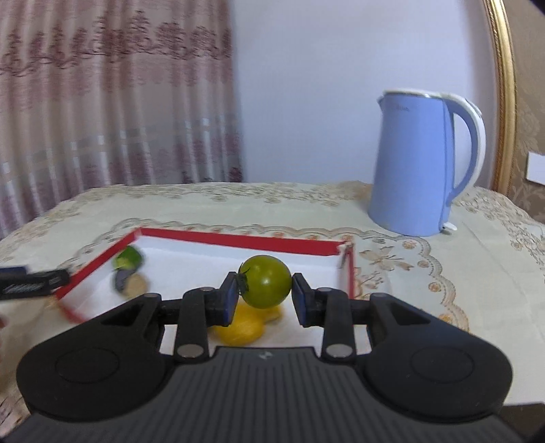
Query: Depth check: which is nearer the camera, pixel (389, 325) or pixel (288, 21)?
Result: That would be pixel (389, 325).
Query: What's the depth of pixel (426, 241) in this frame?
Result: Somewhere near 34.1 cm.
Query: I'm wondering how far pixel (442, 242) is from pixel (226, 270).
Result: roughly 33.5 cm
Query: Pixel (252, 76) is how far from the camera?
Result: 117.8 cm.
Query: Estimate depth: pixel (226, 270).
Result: Close to 31.3 cm.
